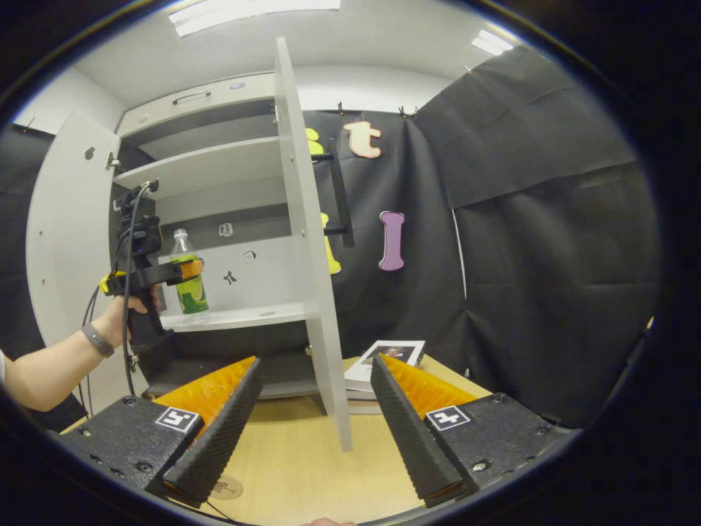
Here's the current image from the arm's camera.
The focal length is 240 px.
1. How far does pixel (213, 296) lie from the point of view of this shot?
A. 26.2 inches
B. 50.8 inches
A
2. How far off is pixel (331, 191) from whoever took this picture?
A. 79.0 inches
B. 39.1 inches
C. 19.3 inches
B
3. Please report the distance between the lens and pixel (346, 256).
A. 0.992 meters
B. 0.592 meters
A
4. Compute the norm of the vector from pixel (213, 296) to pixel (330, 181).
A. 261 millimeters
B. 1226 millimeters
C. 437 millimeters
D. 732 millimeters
D
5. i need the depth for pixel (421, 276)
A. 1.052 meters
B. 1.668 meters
A
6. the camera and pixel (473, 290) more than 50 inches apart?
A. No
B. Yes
A
